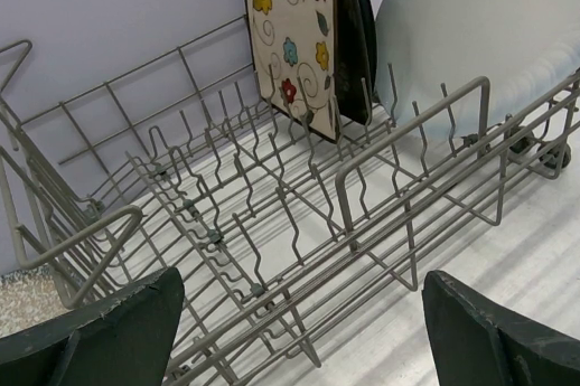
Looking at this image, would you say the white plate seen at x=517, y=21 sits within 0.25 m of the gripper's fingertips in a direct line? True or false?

false

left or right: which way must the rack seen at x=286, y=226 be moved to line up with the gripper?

right

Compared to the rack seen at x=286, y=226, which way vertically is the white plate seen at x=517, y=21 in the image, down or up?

up

